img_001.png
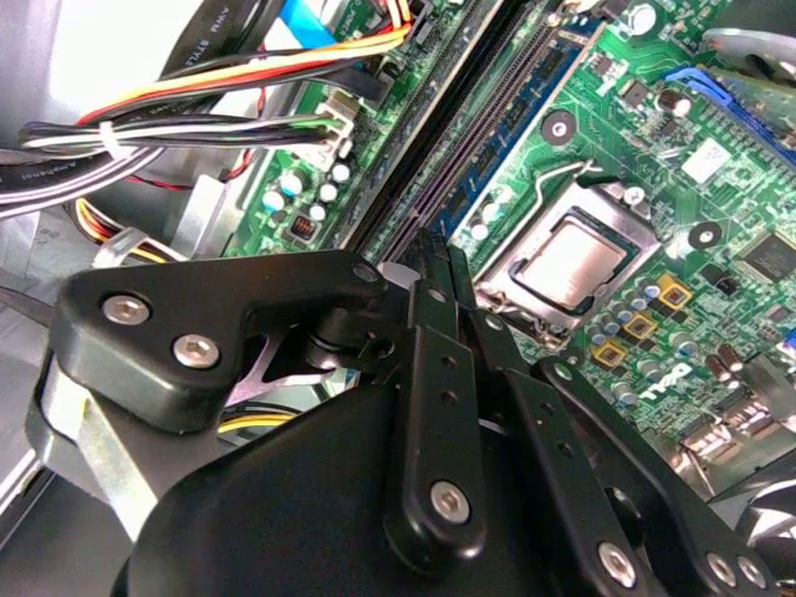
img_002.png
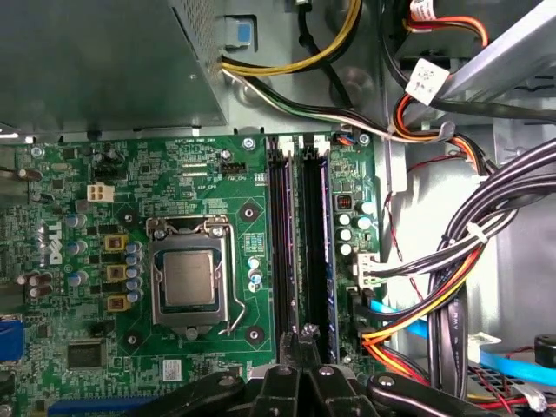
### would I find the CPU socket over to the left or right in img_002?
Left.

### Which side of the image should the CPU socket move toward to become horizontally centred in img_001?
Left.

